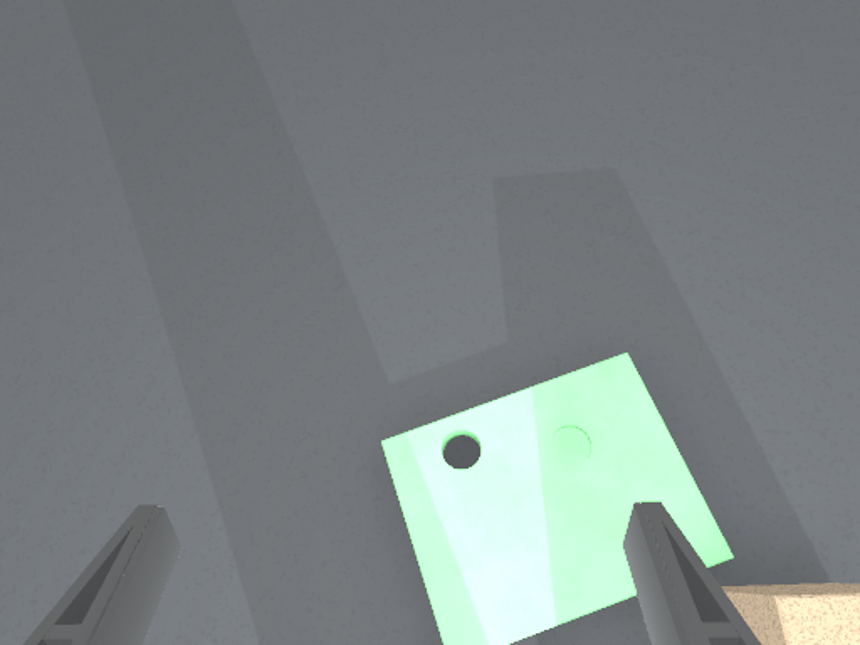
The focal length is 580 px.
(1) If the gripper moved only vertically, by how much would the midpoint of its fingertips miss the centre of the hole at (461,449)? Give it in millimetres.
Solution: 49
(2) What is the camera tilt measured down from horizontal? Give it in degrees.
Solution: 66
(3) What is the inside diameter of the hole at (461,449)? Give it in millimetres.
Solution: 21
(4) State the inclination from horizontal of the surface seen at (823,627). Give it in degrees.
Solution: 0
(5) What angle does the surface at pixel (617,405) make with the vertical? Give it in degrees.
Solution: 90
